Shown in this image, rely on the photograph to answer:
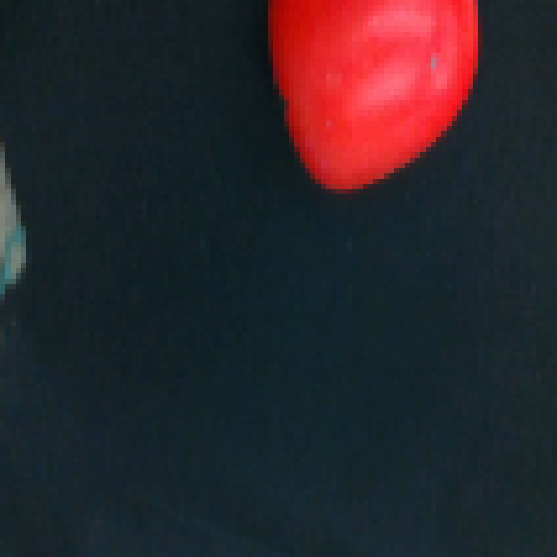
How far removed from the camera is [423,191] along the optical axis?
0.202 m

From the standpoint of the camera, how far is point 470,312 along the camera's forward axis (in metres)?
0.218

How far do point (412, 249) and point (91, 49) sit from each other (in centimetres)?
10.8

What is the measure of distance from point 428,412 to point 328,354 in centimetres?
4.2

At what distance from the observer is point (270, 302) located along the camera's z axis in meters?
0.218

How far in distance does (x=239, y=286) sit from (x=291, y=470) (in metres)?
0.064

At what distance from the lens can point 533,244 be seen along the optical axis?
0.207 meters

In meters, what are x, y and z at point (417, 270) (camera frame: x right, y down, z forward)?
(0.046, -0.002, 0.212)

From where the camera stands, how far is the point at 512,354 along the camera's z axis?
0.735ft

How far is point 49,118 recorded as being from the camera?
0.195m

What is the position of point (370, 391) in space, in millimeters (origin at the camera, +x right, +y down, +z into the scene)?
(33, 31, 231)

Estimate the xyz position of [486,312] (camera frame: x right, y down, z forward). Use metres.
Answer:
(0.071, 0.009, 0.218)

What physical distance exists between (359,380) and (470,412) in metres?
0.042

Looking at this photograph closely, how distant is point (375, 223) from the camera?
206 millimetres

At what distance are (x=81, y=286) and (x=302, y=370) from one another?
0.257ft

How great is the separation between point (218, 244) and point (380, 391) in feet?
0.237

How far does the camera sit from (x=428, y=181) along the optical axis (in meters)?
0.200

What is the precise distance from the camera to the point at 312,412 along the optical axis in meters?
0.235
